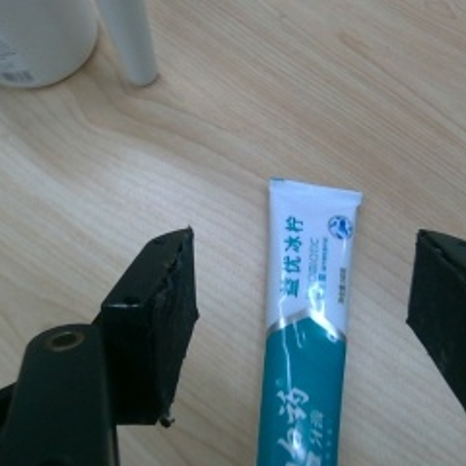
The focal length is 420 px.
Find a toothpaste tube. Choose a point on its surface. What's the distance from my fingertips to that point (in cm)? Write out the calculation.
Where the fingertips would meet: pixel (300, 257), depth ~ 11.2 cm
Toothpaste tube: pixel (303, 321), depth ~ 18.0 cm
Forward = object depth - fingertip depth = 18.0 - 11.2 = 6.8 cm
Right of the fingertips ~ 0.7 cm
Down from the fingertips ~ 3.1 cm
Total distance = sqrt(forward**2 + right**2 + down**2) = sqrt(6.8**2 + 0.7**2 + 3.1**2) = 7.5 cm
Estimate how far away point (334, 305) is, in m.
0.184
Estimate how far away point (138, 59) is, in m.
0.209
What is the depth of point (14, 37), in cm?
18.8
